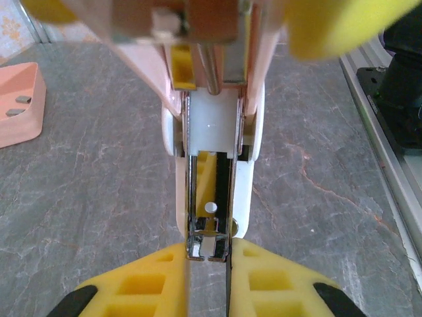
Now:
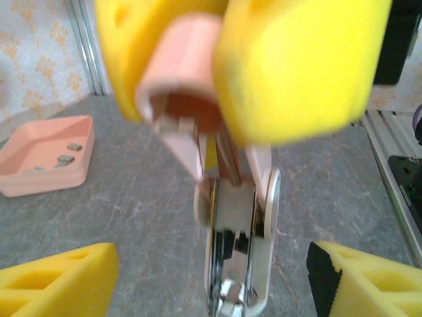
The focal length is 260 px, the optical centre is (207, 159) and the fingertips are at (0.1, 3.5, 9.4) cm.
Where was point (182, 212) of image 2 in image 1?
[150, 148]
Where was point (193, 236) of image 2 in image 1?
[163, 168]
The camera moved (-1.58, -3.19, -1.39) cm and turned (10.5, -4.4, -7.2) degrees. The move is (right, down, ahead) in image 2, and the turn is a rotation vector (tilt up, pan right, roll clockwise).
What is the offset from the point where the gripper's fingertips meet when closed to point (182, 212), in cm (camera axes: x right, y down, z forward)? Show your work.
Match in image 1: (150, 148)
Lens distortion: small
With the camera's turn undone = (150, 148) rotated by (-10.5, 4.4, 7.2) degrees = (169, 190)
Parallax in y = 190 - 212 = -22 px
Pixels from centre = 190 - 159 = 31 px
Depth = (focal length · move down - pixels from centre · move ahead) / parallax = (260 · (-3.19) - 31 · (-1.39)) / (-22) = (-829.4 - (-43.09)) / (-22) = -786.31 / (-22) = 35.7 cm
Right of the camera = (x - centre x) · depth / focal length = (182 - 207) · 35.7 / 260 = -3.4 cm
Down from the camera = (y - centre y) · depth / focal length = (212 - 159) · 35.7 / 260 = 7.3 cm
Offset = (right, down, depth) - fingertips = (-3.4, 7.3, 35.7) - (0.1, 3.5, 9.4) = (-3.5, 3.8, 26.3) cm
Between the fingers? no
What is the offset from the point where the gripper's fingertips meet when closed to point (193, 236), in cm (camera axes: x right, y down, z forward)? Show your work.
Match in image 1: (163, 168)
Lens distortion: small
With the camera's turn undone = (163, 168) rotated by (-10.5, 4.4, 7.2) degrees = (179, 212)
Parallax in y = 212 - 236 = -24 px
Pixels from centre = 212 - 159 = 53 px
Depth = (focal length · move down - pixels from centre · move ahead) / parallax = (260 · (-3.19) - 53 · (-1.39)) / (-24) = (-829.4 - (-73.67)) / (-24) = -755.73 / (-24) = 31.5 cm
Right of the camera = (x - centre x) · depth / focal length = (193 - 207) · 31.5 / 260 = -1.7 cm
Down from the camera = (y - centre y) · depth / focal length = (236 - 159) · 31.5 / 260 = 9.3 cm
Offset = (right, down, depth) - fingertips = (-1.7, 9.3, 31.5) - (0.1, 3.5, 9.4) = (-1.8, 5.8, 22.1) cm
Between the fingers? no
